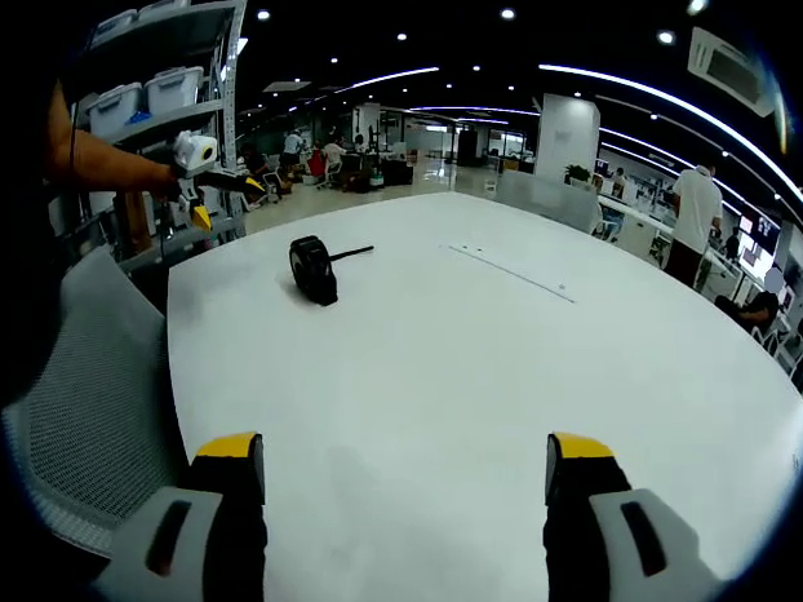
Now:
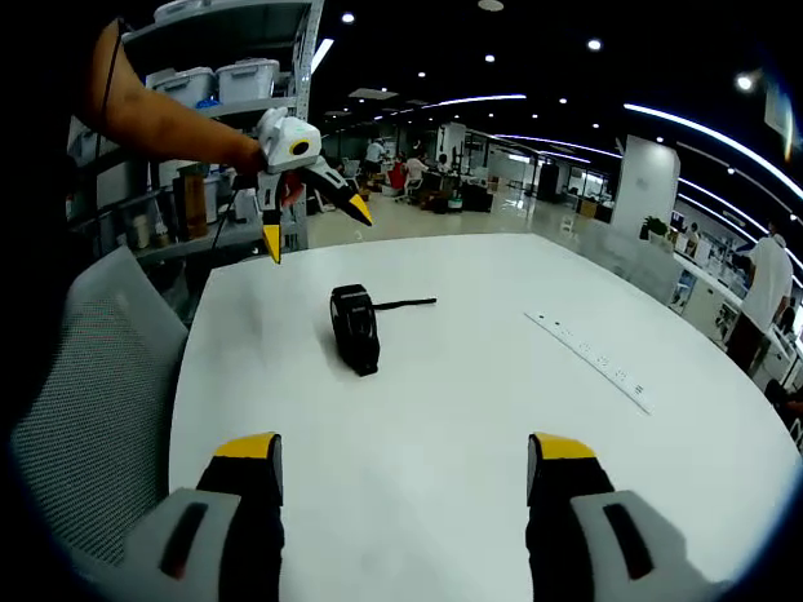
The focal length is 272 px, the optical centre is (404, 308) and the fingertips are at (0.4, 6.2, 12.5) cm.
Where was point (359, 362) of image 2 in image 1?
[321, 295]
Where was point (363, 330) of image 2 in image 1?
[322, 265]
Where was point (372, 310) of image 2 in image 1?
[326, 253]
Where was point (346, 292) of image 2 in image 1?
[303, 241]
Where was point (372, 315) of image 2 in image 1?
[327, 256]
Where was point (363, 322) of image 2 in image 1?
[321, 260]
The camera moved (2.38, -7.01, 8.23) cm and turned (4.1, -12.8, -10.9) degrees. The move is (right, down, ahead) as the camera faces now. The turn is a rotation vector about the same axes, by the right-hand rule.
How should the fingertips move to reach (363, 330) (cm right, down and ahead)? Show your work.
Same point in image 1: (322, 265)
Lens distortion: small
Corrected for the turn = (322, 265) rotated by (-4.1, 12.8, 10.9) degrees = (392, 278)
Disparity in y = 278 - 330 = -52 px
Pixels from centre = 278 - 308 = -30 px
Depth = (focal length * move down - pixels from centre * move ahead) / disparity = (272 * (-7.01) - (-30) * 8.23) / (-52) = (-1906.72 - (-246.9)) / (-52) = -1659.82 / (-52) = 31.9 cm
Right of the camera = (x - centre x) * depth / focal length = (363 - 404) * 31.9 / 272 = -4.8 cm
Down from the camera = (y - centre y) * depth / focal length = (330 - 308) * 31.9 / 272 = 2.6 cm
Offset = (right, down, depth) - fingertips = (-4.8, 2.6, 31.9) - (0.4, 6.2, 12.5) = (-5.2, -3.6, 19.4) cm
Is that point where the fingertips would close? no
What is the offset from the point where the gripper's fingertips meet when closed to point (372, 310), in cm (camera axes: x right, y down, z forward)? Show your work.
Same point in image 1: (326, 253)
Lens distortion: too large to triangulate
Estimated depth: about 31.6 cm
Right of the camera = (x - centre x) * depth / focal length = (372 - 404) * 31.6 / 272 = -3.7 cm
Down from the camera = (y - centre y) * depth / focal length = (310 - 308) * 31.6 / 272 = 0.2 cm
Offset = (right, down, depth) - fingertips = (-3.7, 0.2, 31.6) - (0.4, 6.2, 12.5) = (-4.1, -6.0, 19.1) cm
Is that point where the fingertips would close? no
